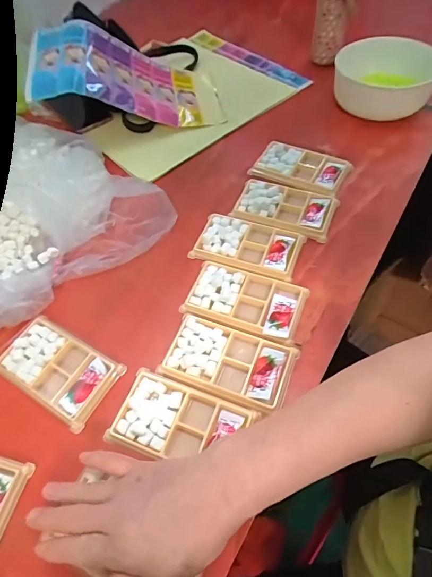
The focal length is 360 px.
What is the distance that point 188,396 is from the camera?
37.7 centimetres

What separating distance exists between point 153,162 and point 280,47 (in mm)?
538

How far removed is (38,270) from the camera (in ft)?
1.522

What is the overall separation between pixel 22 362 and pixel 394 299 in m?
1.032

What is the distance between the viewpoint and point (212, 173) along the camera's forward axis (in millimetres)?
589

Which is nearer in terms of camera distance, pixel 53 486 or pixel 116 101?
pixel 53 486

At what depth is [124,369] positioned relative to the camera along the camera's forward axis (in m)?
0.404

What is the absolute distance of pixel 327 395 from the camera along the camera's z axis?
290 millimetres

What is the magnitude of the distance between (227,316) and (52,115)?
1.780 ft

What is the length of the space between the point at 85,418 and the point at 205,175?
0.397m

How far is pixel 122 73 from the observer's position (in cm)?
61.9

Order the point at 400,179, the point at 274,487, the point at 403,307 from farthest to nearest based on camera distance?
the point at 403,307
the point at 400,179
the point at 274,487

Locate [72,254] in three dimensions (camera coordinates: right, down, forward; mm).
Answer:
(-195, -47, 495)

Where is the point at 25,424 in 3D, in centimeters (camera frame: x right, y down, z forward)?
(-20.2, 14.4, 38.5)

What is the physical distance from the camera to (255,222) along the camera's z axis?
1.638 feet

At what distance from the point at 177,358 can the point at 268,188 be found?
28.1 centimetres

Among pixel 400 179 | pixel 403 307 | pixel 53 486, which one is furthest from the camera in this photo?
pixel 403 307

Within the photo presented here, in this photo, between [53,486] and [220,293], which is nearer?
[53,486]

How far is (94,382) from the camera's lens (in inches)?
15.24

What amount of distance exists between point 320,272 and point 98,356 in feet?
0.928

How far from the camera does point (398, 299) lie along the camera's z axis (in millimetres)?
1100

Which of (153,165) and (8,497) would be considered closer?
(8,497)

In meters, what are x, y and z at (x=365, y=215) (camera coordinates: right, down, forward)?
(0.210, -0.101, 0.508)
